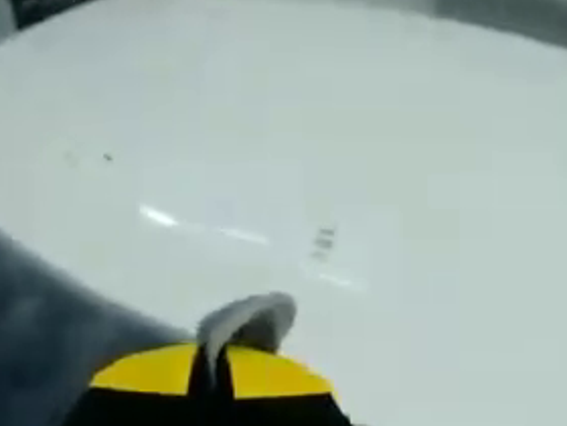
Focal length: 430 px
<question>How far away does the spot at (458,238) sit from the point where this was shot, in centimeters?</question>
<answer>approximately 29.0 cm</answer>
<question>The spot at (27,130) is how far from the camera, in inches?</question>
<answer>approximately 15.4 in</answer>
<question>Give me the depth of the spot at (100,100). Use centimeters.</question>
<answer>approximately 43.8 cm</answer>
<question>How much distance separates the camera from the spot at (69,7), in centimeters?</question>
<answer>approximately 190.9 cm</answer>
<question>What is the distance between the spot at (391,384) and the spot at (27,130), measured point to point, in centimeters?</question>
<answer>approximately 41.2 cm</answer>
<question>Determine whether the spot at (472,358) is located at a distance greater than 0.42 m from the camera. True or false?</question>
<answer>false</answer>
